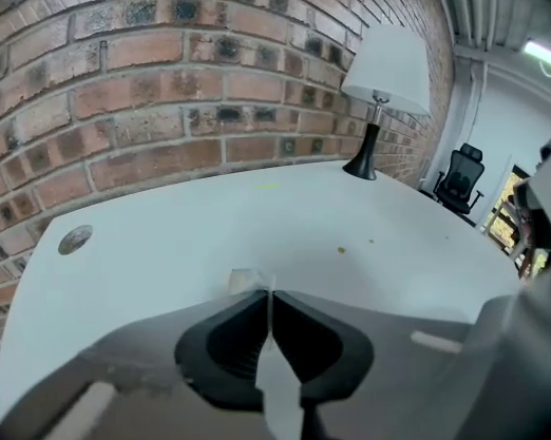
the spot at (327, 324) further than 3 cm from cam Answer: yep
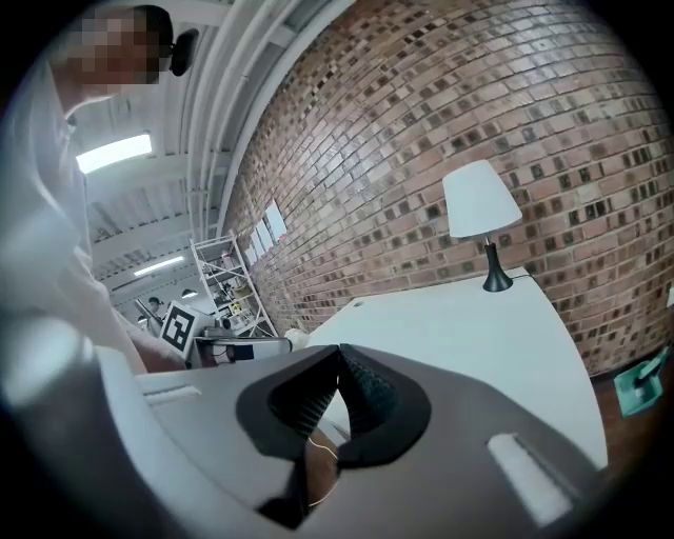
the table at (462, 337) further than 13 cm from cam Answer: yep
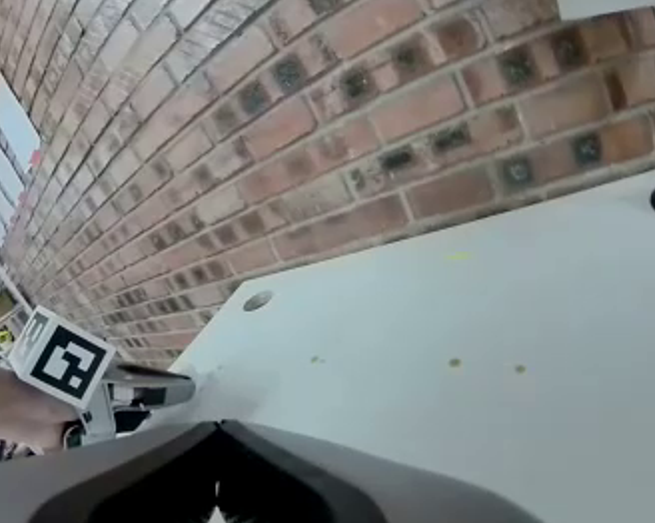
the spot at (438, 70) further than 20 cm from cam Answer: yep
